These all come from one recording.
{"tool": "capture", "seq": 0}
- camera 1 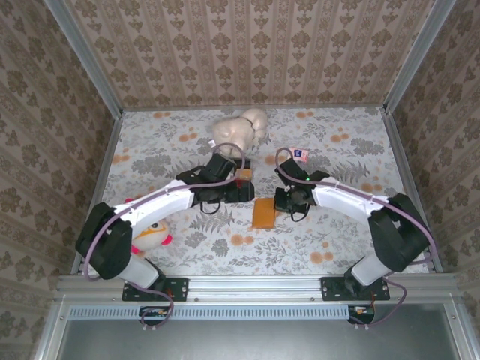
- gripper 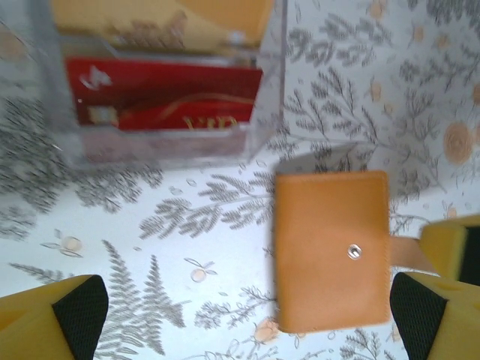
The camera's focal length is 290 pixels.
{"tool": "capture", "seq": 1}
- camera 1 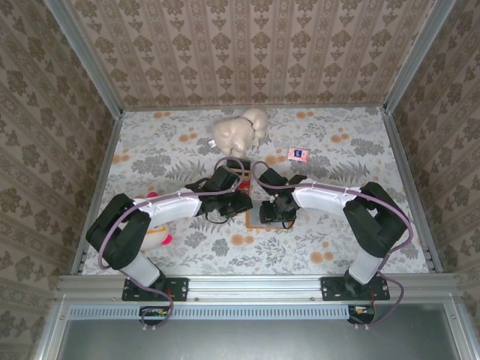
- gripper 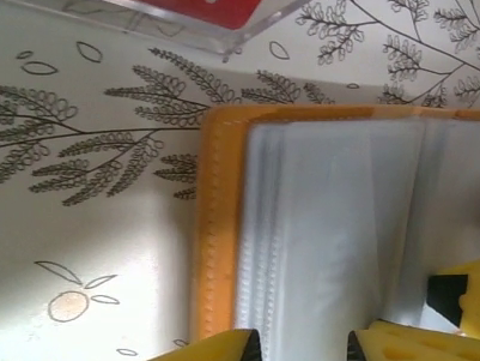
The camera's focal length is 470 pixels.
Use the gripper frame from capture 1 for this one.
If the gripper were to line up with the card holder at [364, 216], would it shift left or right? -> right
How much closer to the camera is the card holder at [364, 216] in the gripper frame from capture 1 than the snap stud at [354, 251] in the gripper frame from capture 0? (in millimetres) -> 45 mm
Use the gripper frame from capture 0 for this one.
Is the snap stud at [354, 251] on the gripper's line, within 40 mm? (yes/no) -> no
